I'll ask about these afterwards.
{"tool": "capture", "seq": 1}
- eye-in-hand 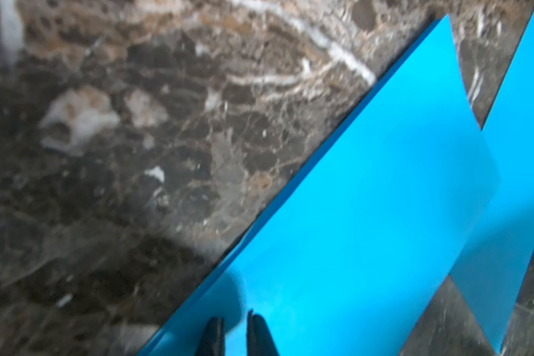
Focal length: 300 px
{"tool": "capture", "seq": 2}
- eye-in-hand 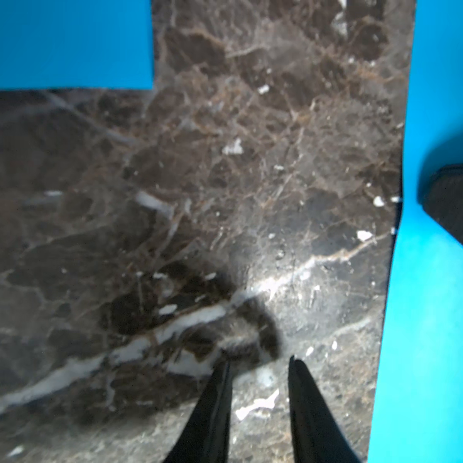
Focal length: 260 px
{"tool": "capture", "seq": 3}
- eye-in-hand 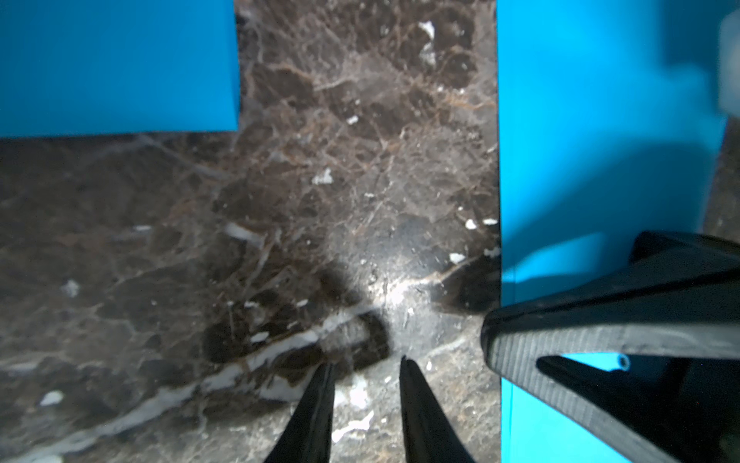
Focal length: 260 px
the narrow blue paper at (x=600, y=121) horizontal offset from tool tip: 9.6 cm to the right
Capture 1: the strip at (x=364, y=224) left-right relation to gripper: right
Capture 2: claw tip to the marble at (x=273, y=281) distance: 3.2 cm
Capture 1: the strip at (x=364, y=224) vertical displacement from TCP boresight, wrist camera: 0.6 cm up
